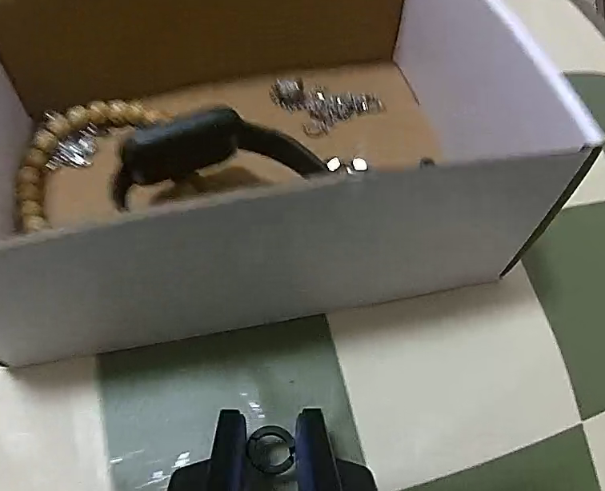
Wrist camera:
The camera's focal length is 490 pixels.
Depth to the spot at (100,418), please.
128 millimetres.

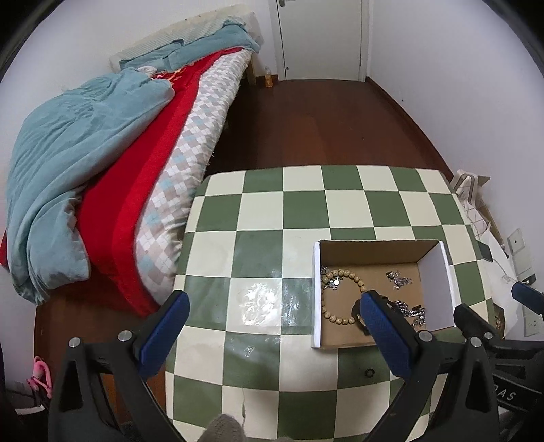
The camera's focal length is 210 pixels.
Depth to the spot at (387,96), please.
1289 millimetres.

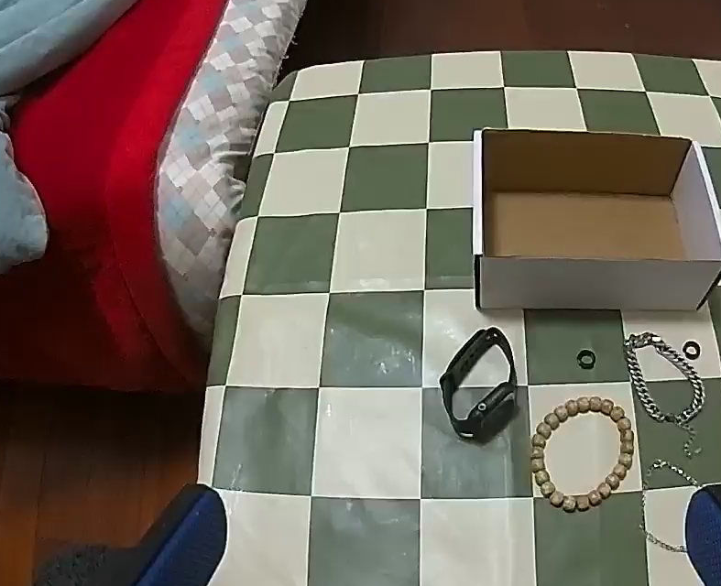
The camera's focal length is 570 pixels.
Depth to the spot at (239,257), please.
459 millimetres.

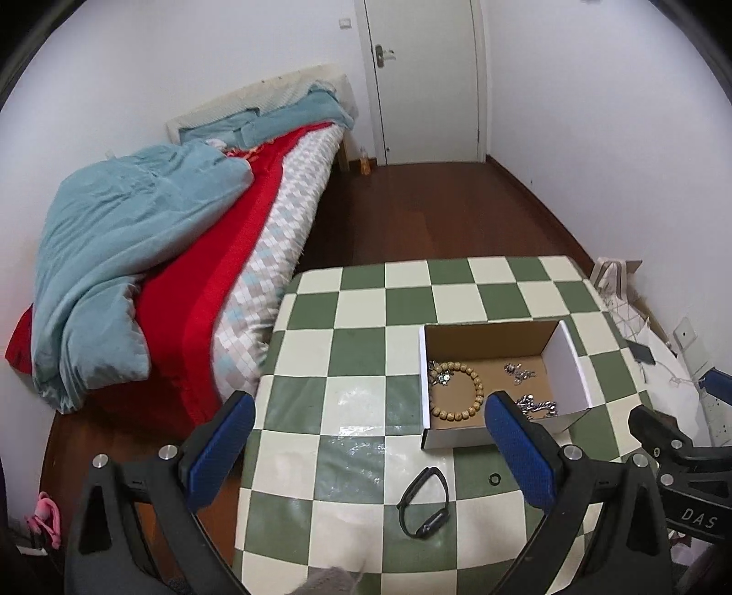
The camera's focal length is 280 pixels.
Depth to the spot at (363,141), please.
1849 millimetres.

